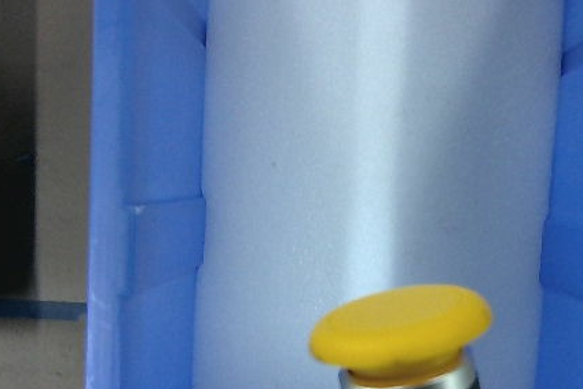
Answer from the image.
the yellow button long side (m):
0.042
